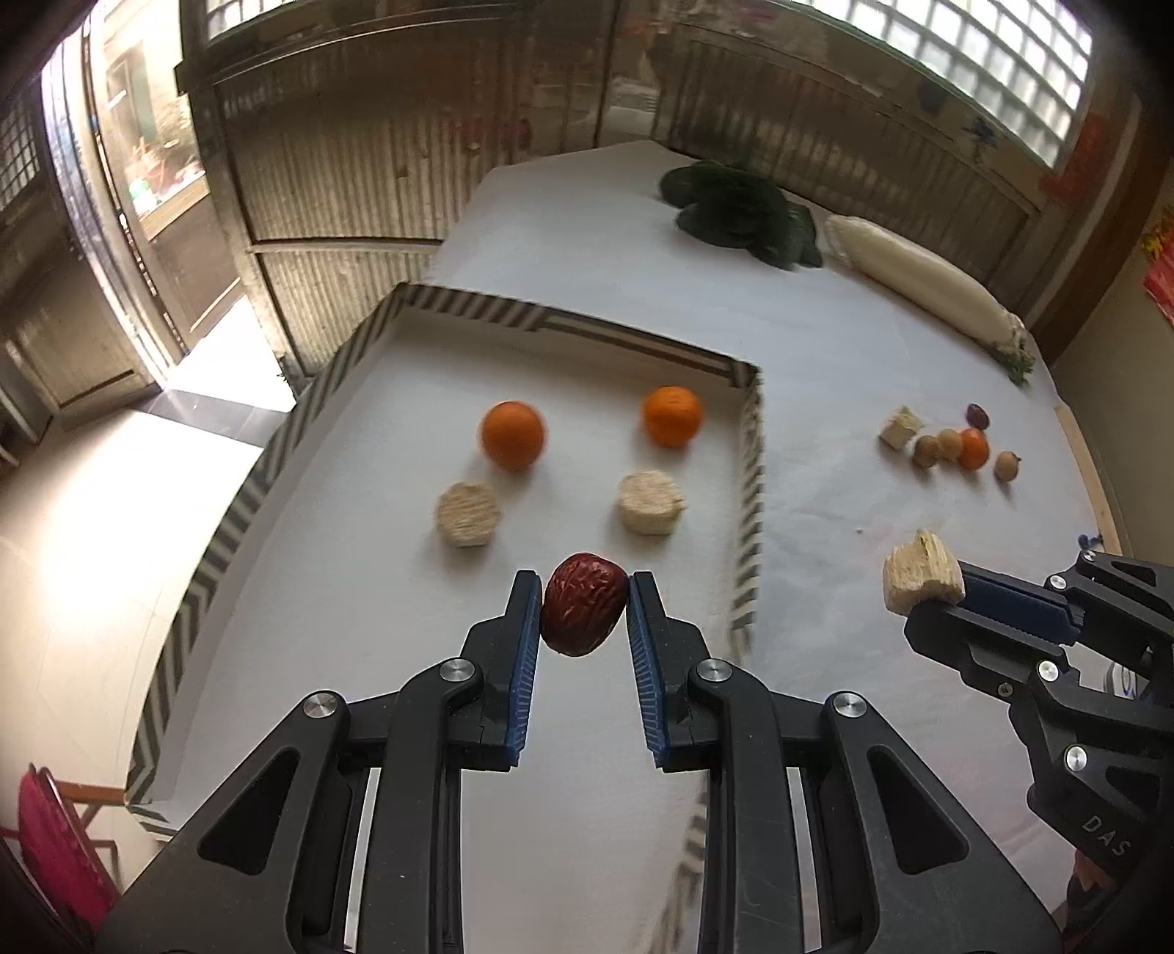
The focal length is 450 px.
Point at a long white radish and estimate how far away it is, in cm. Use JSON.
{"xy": [925, 283], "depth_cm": 35.9}
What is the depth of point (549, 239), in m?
0.348
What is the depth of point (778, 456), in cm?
24.8
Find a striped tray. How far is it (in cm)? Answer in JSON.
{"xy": [747, 470], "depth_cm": 21.8}
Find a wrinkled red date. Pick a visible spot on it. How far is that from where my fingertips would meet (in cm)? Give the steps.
Where the fingertips would meet: at (580, 598), depth ≈ 13.1 cm
Wrinkled red date: at (584, 613), depth ≈ 11.0 cm
Ahead = object depth - fingertip depth = 11.0 - 13.1 = -2.1 cm
Right of the fingertips ≈ 0.1 cm
Down from the fingertips ≈ -0.1 cm
Total distance = √(ahead² + right² + down²) = √((-2.1)² + 0.1² + (-0.1)²) = 2.1 cm
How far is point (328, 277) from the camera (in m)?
0.784
